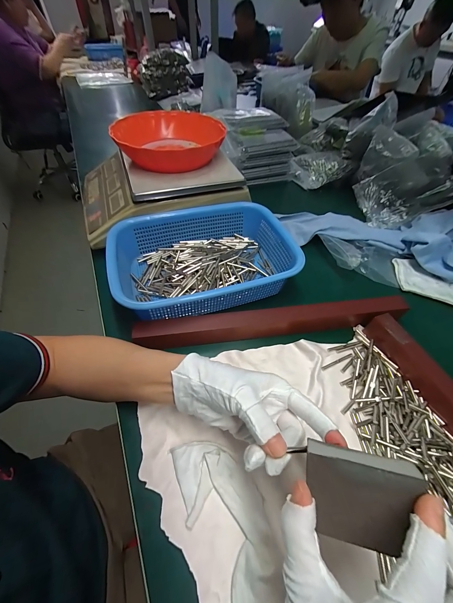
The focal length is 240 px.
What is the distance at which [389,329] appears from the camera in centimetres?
32.6

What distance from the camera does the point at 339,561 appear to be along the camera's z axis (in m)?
0.17

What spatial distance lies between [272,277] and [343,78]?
1282 millimetres

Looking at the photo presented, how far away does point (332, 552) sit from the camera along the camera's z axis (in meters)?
0.17

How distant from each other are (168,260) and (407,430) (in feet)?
1.36

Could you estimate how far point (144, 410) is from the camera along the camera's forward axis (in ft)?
0.93

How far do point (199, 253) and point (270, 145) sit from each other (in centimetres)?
36.7

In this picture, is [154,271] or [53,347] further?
[154,271]

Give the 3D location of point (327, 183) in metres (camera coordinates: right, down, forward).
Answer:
(0.265, -0.311, 0.631)

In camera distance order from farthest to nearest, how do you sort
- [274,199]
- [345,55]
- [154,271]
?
[345,55] > [274,199] > [154,271]

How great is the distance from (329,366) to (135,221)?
0.38 metres

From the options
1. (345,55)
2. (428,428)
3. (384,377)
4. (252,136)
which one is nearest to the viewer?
(428,428)

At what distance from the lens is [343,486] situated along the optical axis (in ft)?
0.51

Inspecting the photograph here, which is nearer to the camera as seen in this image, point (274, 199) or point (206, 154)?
point (206, 154)

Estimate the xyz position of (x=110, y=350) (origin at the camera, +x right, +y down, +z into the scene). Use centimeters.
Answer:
(-13.4, 5.6, 27.6)

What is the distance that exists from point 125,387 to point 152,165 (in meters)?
0.36

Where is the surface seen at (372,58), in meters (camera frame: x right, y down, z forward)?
(0.616, -1.028, 1.013)

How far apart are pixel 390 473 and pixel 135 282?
0.39 meters

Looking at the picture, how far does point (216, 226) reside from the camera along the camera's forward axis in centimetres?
46.9

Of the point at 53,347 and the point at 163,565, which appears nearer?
the point at 163,565

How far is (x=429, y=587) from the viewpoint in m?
0.11

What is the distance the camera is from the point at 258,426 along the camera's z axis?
18.7cm

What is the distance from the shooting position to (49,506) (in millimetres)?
236
